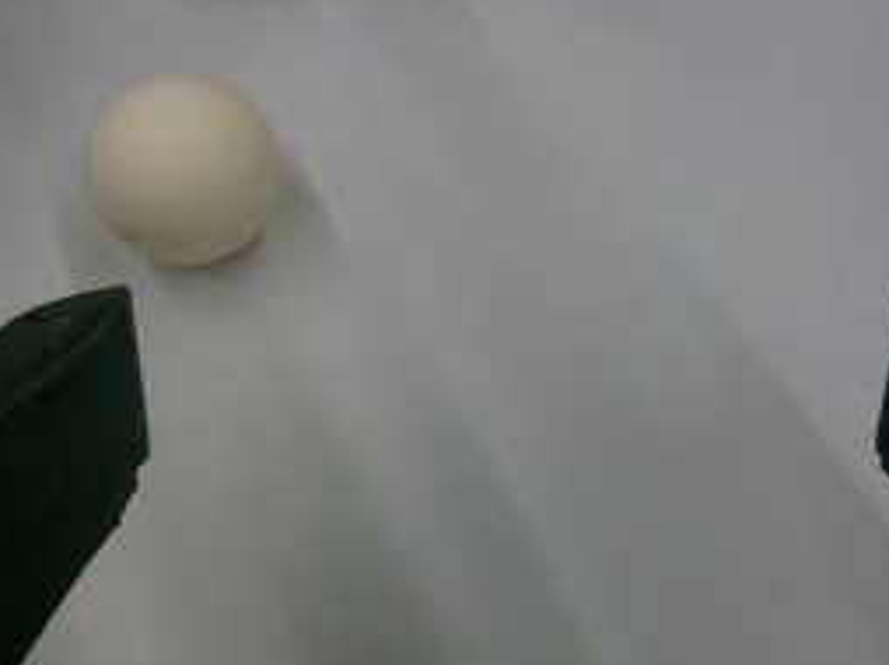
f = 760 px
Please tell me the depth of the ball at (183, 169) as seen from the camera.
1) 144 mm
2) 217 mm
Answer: 1) 144 mm
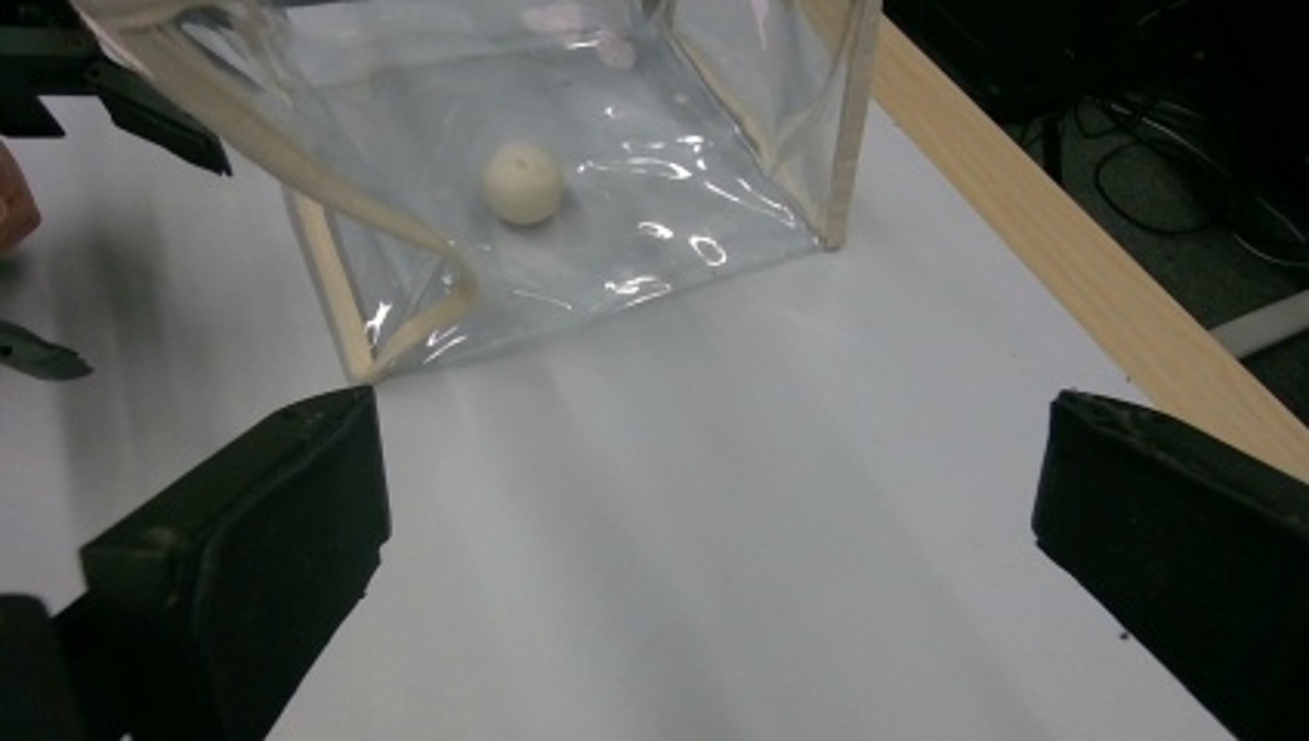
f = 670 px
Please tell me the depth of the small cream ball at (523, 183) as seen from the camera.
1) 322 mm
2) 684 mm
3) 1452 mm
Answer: 1) 322 mm
